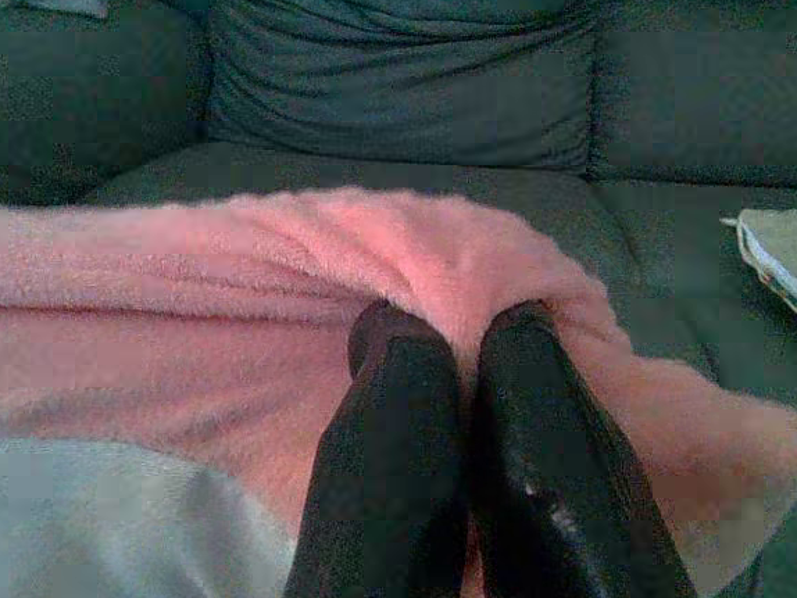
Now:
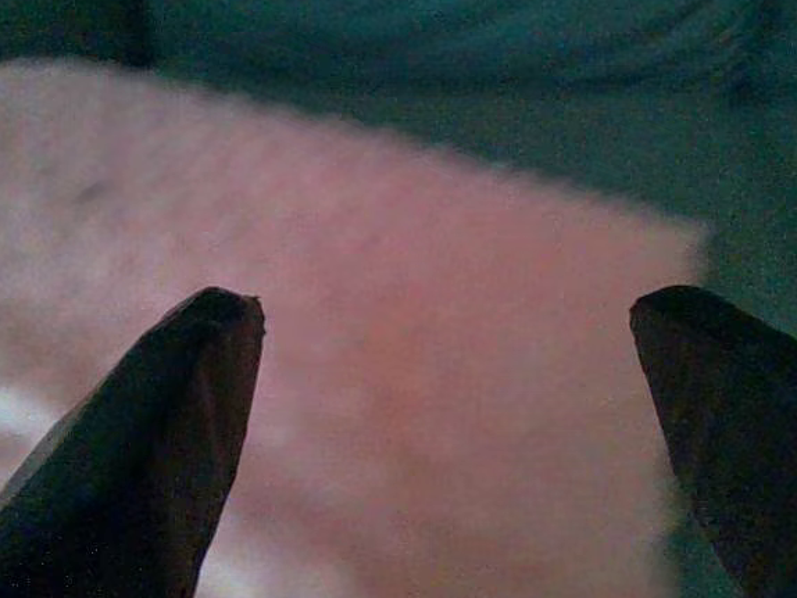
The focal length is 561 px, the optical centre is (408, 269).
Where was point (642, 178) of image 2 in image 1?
[539, 201]
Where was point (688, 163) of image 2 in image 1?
[563, 198]
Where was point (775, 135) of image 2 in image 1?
[608, 192]
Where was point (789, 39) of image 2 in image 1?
[610, 148]
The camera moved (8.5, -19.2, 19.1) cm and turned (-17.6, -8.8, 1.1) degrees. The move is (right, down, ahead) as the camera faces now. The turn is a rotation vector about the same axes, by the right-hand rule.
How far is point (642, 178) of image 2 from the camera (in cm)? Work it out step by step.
In image 1: (539, 201)
Lens distortion: small
Without the rotation = (539, 201) rotated by (17.6, 8.8, -1.1) degrees = (649, 0)
Shift in y = 0 - 178 = -178 px
Pixels from centre = 0 - 269 = -269 px
Depth = (focal length · move down - pixels from centre · move ahead) / shift = (561 · (-19.2) - (-269) · 19.1) / (-178) = (-10771.2 - (-5137.9)) / (-178) = -5633.3 / (-178) = 31.6 cm
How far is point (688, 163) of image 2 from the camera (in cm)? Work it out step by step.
In image 1: (563, 198)
Lens distortion: small
Without the rotation = (563, 198) rotated by (17.6, 8.8, -1.1) degrees = (679, -6)
Shift in y = -6 - 163 = -169 px
Pixels from centre = -6 - 269 = -275 px
Depth = (focal length · move down - pixels from centre · move ahead) / shift = (561 · (-19.2) - (-275) · 19.1) / (-169) = (-10771.2 - (-5252.5)) / (-169) = -5518.7 / (-169) = 32.7 cm
